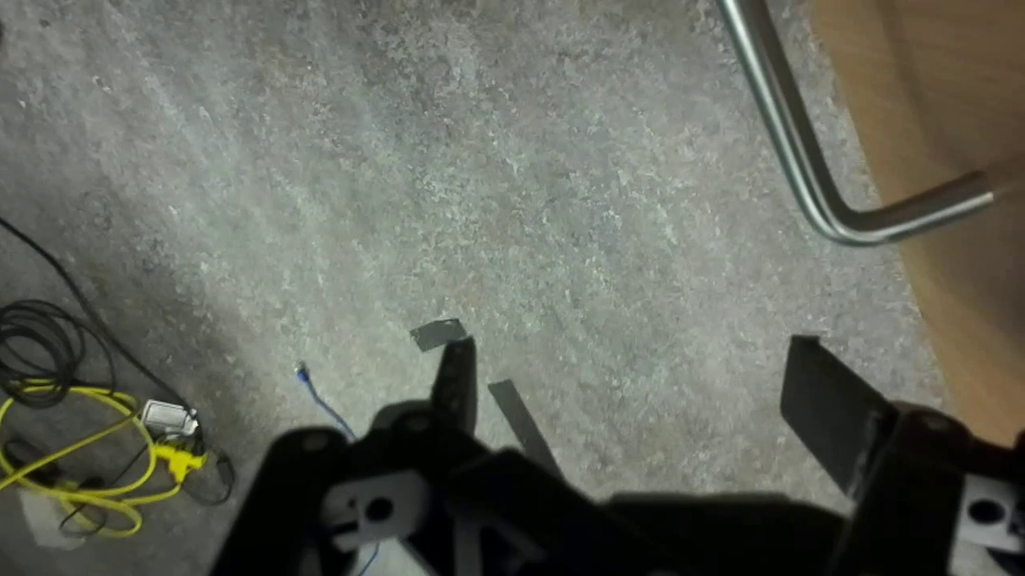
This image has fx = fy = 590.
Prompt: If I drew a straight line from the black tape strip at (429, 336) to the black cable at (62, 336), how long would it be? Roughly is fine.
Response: Estimated: 784 mm.

